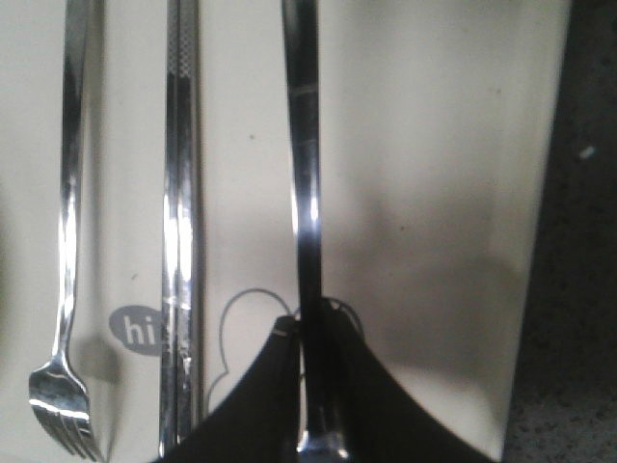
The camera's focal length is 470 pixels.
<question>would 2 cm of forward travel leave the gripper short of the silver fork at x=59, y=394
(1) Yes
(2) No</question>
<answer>(1)</answer>
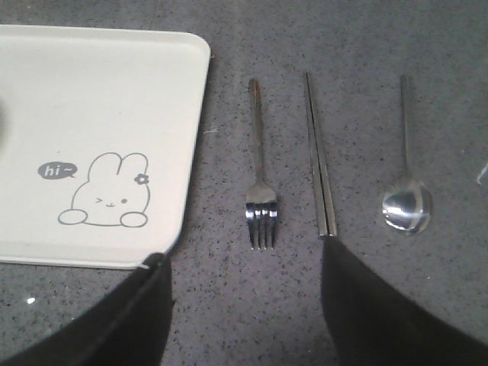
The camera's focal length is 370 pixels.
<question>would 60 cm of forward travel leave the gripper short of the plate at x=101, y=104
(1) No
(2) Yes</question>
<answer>(1)</answer>
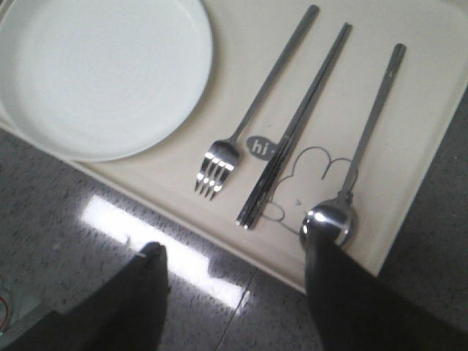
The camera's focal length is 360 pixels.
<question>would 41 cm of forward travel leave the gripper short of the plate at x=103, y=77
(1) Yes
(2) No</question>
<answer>(2)</answer>
